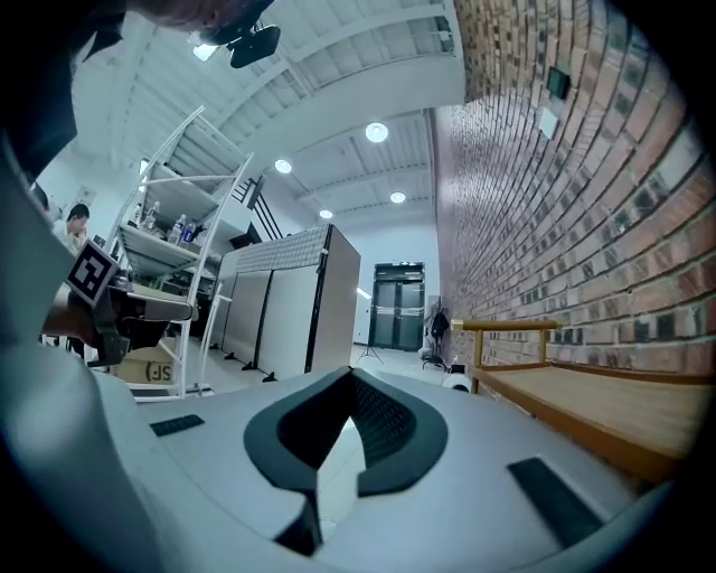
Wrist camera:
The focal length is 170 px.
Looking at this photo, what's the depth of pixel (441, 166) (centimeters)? Estimated at 282.4cm.
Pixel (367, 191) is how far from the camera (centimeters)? That's 598.2cm.
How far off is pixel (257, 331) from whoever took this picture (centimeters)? It's roughly 192.8cm from the lens.
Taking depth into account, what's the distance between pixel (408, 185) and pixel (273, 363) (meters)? Around 6.447m.
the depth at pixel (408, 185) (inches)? Roughly 212.4in.
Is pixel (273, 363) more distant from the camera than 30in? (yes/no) Yes.
